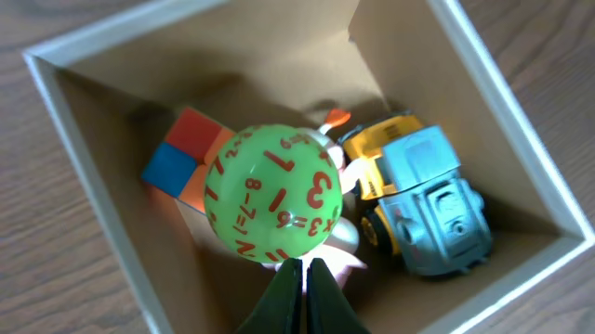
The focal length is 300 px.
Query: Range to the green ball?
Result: Approximately 0.115 m
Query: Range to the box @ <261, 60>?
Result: Approximately 0.222 m
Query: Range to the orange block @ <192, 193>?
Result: Approximately 0.165 m
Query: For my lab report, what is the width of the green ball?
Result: Approximately 0.057 m
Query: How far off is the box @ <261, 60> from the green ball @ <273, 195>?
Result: Approximately 0.141 m
